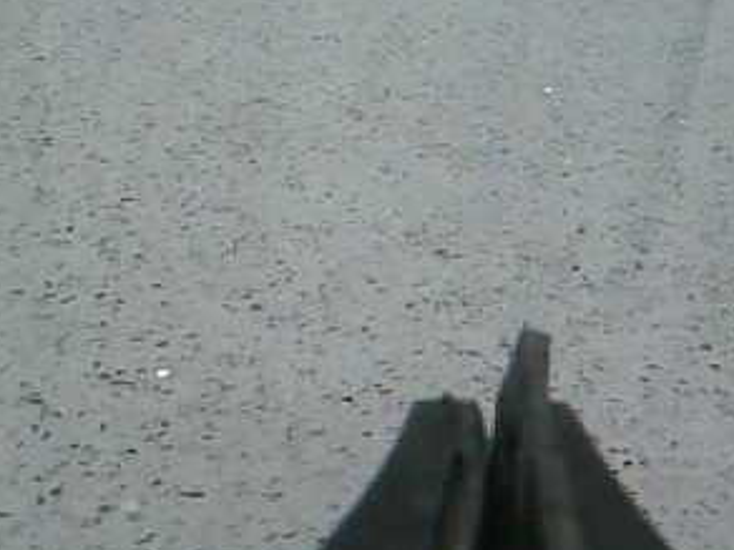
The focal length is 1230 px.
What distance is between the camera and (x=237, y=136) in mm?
347

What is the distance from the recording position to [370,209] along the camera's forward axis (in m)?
0.317

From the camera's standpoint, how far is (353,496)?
0.223 metres

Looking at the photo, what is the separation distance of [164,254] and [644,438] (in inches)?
4.64

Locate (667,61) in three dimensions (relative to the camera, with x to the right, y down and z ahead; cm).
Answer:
(10.8, -7.7, 43.2)

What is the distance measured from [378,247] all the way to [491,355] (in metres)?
0.050

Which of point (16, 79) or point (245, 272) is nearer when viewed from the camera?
point (245, 272)

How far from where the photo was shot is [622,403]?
25.1cm

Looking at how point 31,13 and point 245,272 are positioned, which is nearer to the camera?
point 245,272

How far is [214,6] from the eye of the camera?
1.442 ft

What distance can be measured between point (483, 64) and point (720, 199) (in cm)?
11.0

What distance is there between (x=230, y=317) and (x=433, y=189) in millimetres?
82

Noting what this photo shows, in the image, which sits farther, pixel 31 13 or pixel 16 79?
pixel 31 13

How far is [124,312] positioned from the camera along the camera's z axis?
0.881 ft

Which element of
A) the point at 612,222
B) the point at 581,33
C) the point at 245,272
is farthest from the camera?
the point at 581,33

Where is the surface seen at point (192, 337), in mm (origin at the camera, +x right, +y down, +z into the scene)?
(-36, 13, 262)

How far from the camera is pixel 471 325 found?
27.3cm

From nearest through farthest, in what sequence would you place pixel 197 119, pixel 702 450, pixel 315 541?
pixel 315 541
pixel 702 450
pixel 197 119

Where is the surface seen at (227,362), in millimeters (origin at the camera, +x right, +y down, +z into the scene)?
(-28, 18, 255)

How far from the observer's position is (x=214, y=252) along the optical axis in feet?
0.960

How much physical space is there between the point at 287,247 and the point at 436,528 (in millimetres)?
208

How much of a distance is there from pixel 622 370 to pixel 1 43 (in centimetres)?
23.1

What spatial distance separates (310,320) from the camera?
27.0cm
